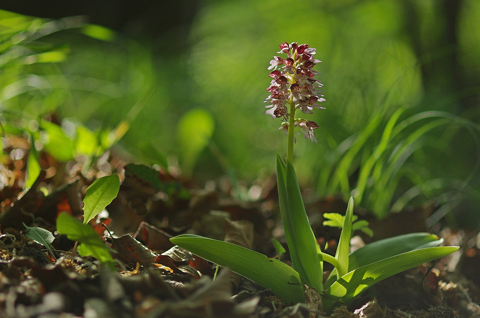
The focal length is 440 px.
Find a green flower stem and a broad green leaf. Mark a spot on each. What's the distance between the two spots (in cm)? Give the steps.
Green flower stem: pixel (291, 131), depth ≈ 41.9 cm
Broad green leaf: pixel (378, 274), depth ≈ 41.3 cm
Offset in the image plane ≈ 15.7 cm
Depth offset = 41.9 − 41.3 = 0.6 cm
Distance = √(offset in the image plane² + depth offset²) = √(15.7² + 0.6²) = 15.7 cm
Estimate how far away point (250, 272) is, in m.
0.418
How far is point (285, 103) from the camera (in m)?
0.423
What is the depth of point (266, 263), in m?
0.414
